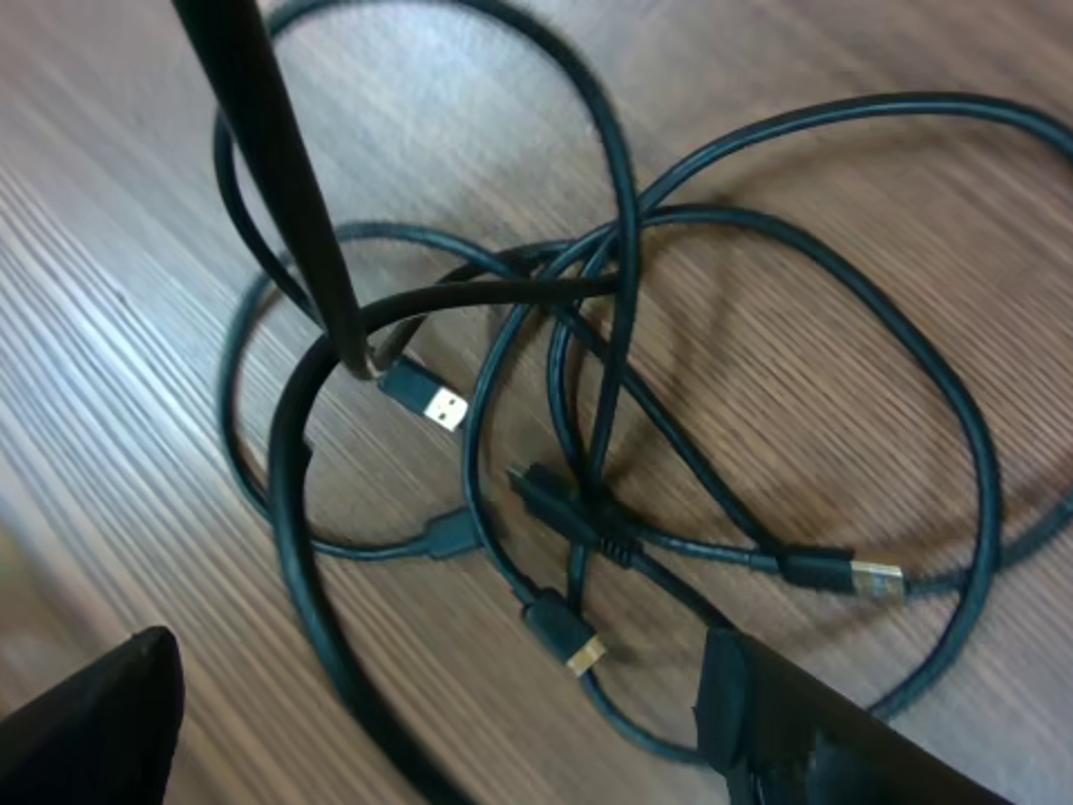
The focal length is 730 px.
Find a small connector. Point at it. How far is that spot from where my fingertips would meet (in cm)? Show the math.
Where the fingertips would meet: at (449, 667), depth ≈ 9.5 cm
Small connector: at (410, 383), depth ≈ 26.1 cm
Forward = object depth - fingertip depth = 26.1 - 9.5 = 16.6 cm
Right of the fingertips ≈ -1.4 cm
Down from the fingertips ≈ -4.1 cm
Total distance = √(forward² + right² + down²) = √(16.6² + (-1.4)² + (-4.1)²) = 17.2 cm
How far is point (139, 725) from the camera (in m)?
0.082
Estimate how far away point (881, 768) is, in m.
0.061
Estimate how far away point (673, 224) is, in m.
0.227
